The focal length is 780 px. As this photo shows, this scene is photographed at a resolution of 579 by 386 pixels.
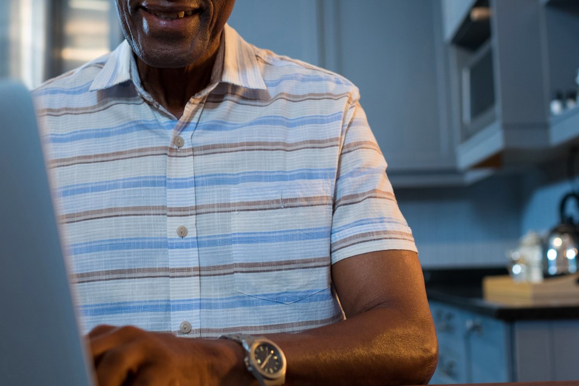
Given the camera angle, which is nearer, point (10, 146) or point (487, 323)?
point (10, 146)

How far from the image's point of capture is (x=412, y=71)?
3.45 metres

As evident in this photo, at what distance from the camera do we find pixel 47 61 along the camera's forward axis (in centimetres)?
352

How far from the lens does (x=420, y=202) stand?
3741 mm

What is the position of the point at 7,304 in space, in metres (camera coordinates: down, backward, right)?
(0.06, -0.42, -0.15)

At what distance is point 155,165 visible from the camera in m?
1.14

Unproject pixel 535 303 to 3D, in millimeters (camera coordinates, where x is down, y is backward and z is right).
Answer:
(293, -2101, 655)

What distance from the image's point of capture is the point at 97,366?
532 millimetres

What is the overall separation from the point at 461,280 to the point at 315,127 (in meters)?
2.68

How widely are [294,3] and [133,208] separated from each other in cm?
250

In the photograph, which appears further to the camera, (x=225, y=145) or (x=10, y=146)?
(x=225, y=145)

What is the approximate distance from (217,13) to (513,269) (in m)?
1.79

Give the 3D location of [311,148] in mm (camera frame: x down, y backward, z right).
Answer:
(-65, -1125, 32)

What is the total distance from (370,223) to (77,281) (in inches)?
16.8

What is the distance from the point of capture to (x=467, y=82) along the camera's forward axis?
3.09 metres

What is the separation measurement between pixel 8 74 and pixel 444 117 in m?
1.95

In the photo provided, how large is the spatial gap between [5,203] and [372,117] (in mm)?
3085

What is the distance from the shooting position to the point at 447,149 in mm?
3443

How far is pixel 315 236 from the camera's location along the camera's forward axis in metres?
1.08

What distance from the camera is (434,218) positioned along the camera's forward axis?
373 cm

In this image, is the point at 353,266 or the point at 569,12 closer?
the point at 353,266

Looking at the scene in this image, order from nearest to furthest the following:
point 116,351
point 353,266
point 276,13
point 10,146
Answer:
point 10,146
point 116,351
point 353,266
point 276,13

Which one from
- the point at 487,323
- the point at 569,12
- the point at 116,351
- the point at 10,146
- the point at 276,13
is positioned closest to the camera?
the point at 10,146
